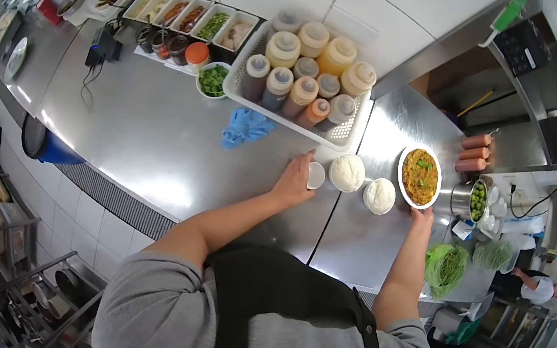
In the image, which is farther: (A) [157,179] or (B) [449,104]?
(B) [449,104]

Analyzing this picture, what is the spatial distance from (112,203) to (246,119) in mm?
1340

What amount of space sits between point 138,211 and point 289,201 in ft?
4.156

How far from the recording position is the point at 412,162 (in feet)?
2.143

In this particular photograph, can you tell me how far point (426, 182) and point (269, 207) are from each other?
1.875 feet

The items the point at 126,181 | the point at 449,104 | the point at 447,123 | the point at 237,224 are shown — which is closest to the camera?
the point at 237,224

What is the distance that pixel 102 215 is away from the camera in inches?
48.75

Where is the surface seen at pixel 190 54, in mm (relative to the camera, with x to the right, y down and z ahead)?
(-230, -307, 480)

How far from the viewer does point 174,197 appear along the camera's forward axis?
57.8 centimetres

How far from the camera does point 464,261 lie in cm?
68.6

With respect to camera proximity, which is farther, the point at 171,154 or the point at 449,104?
the point at 449,104

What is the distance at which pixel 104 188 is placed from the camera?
1233mm

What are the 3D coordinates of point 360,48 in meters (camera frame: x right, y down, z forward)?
(0.211, -0.320, 0.475)

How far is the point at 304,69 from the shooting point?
453mm

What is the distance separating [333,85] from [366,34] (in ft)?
0.533

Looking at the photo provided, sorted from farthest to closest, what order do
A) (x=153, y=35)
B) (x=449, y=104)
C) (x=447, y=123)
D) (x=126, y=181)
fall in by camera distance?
1. (x=449, y=104)
2. (x=447, y=123)
3. (x=126, y=181)
4. (x=153, y=35)

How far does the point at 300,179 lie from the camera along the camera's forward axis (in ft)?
1.740

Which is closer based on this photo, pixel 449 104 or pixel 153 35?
pixel 153 35

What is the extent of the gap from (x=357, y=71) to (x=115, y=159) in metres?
0.736

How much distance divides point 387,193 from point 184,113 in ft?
2.028

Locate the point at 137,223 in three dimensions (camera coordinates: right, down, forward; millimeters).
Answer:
(-968, 349, 1279)

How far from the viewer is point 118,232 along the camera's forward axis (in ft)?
4.179

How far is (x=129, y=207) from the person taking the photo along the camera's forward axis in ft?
4.172
